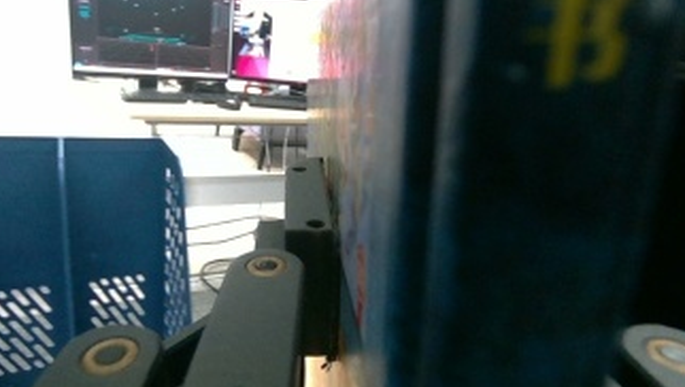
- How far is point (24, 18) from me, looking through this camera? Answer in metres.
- ~1.717 metres
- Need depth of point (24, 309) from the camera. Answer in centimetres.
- ~39.1 centimetres
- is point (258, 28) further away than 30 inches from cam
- Yes
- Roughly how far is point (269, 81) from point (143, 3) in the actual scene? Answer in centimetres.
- ~57.4 centimetres
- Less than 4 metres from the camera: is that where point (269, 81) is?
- Yes
